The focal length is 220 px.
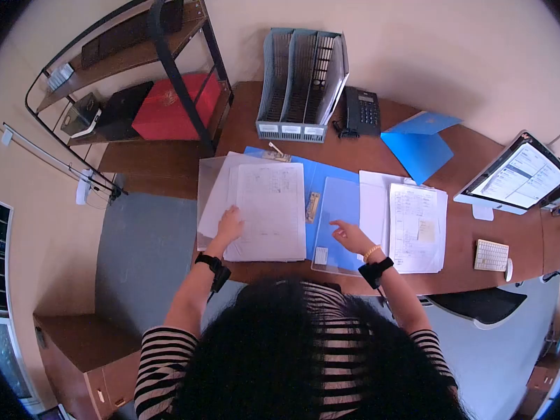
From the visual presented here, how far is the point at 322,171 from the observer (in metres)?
0.679

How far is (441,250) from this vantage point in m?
0.578

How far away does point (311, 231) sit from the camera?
2.064 feet

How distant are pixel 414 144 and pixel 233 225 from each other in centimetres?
70.5

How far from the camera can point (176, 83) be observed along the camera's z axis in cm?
44.1

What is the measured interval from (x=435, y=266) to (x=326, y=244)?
39.7 cm

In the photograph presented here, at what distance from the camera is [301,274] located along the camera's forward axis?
580 mm

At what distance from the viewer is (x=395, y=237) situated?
607 mm

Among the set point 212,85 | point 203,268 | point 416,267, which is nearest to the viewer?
point 203,268

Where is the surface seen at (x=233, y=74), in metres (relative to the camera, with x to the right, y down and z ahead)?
(-0.196, -0.553, 0.739)

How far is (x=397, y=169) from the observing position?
0.666 meters

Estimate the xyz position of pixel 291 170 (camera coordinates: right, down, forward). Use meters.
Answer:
(0.037, -0.124, 0.667)

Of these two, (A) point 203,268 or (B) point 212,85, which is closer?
(A) point 203,268

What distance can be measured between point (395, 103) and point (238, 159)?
2.102ft

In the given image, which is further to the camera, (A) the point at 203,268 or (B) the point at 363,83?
(B) the point at 363,83

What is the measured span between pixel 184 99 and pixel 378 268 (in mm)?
675

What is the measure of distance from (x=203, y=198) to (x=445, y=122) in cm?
99.3

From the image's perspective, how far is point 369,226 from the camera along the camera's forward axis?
0.626 m

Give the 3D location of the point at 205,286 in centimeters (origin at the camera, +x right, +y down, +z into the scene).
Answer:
(-15.7, 16.1, 41.3)

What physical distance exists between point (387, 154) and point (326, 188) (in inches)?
10.66

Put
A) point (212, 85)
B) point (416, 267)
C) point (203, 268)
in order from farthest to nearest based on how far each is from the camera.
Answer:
point (212, 85) > point (416, 267) > point (203, 268)

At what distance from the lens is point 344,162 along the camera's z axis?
68.4 centimetres

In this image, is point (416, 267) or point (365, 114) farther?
point (365, 114)
